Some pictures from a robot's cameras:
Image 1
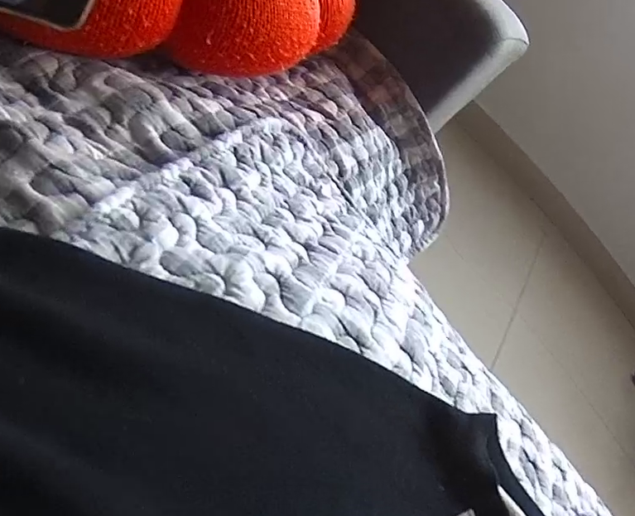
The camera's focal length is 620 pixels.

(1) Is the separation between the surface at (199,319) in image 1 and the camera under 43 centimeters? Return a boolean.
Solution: True
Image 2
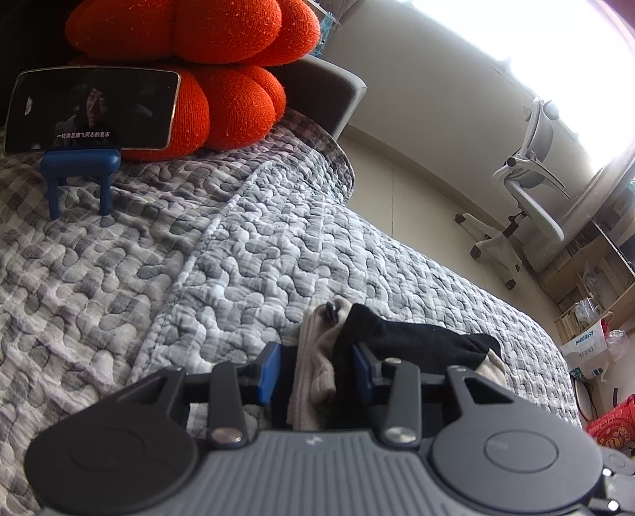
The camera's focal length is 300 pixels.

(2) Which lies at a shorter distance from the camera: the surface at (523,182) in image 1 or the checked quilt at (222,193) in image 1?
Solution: checked quilt at (222,193) in image 1
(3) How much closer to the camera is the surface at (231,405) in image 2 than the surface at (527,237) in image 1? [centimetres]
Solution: 174.6
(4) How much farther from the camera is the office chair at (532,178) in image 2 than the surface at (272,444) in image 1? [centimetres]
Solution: 116.0
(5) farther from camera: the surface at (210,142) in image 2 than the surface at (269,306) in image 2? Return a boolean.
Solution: True
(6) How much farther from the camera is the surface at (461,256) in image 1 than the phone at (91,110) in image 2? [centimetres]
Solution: 129.6
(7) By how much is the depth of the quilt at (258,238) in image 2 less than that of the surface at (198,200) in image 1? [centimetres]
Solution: 5.1
